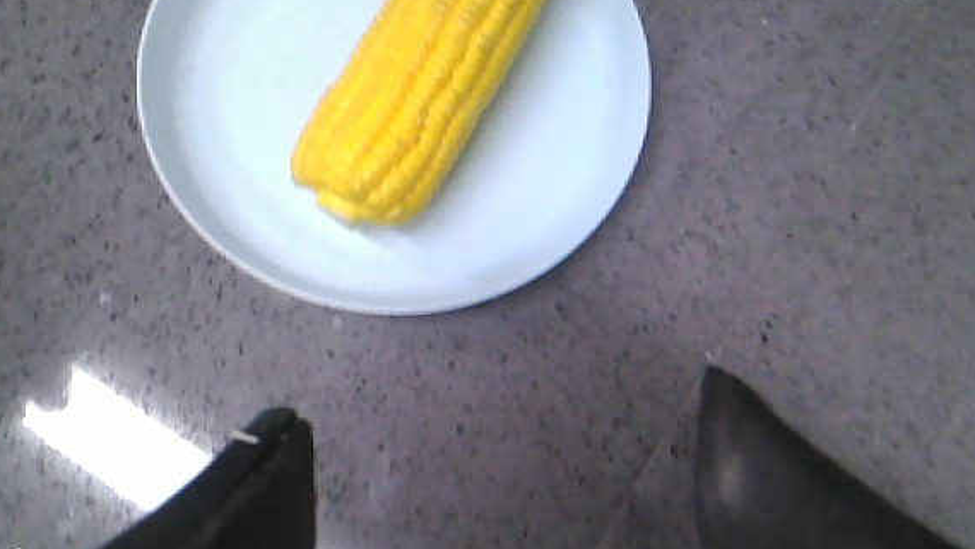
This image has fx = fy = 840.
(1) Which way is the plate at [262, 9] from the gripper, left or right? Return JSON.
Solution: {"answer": "left"}
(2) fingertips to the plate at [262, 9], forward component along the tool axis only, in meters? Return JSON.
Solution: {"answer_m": 0.238}
